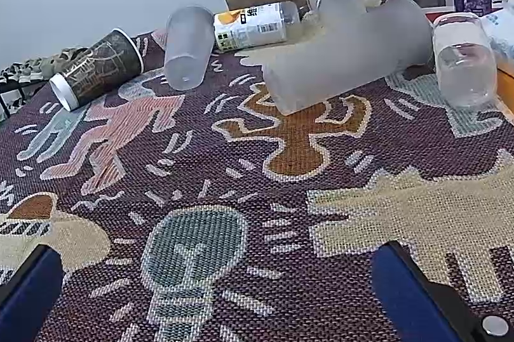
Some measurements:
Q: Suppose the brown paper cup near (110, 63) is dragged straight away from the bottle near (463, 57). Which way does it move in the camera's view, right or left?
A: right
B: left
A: B
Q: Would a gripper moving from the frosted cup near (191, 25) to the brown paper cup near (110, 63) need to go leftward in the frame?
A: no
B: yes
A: B
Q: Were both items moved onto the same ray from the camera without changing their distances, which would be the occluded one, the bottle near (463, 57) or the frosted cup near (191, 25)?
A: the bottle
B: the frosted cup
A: B
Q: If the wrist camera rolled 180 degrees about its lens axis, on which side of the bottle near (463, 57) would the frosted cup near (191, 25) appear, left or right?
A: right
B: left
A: A
